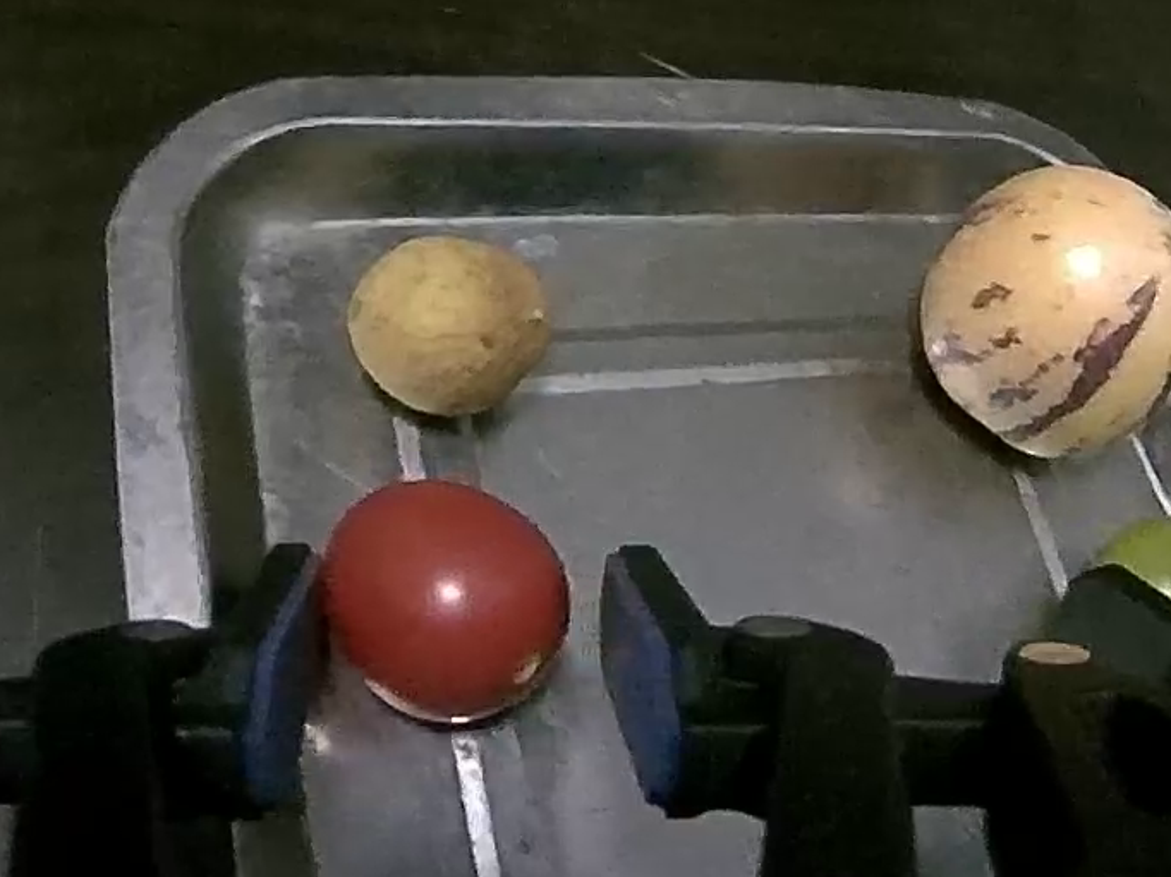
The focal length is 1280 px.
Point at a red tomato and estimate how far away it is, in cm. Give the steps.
Location: (447, 599)
Edges: (362, 500), (527, 692)
Size in pixels = √((527 − 362)² + (692 − 500)²) = 253 px
True size ≈ 3.2 cm
Distance = focal length × true size ÷ size in pixels = 1280 × 3.2 ÷ 253 = 16.2 cm
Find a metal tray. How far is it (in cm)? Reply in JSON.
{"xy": [732, 407], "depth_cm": 21.0}
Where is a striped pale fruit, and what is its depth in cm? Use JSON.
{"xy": [1067, 306], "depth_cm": 18.6}
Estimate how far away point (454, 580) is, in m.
0.150
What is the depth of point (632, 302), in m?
0.218
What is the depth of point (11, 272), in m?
0.195
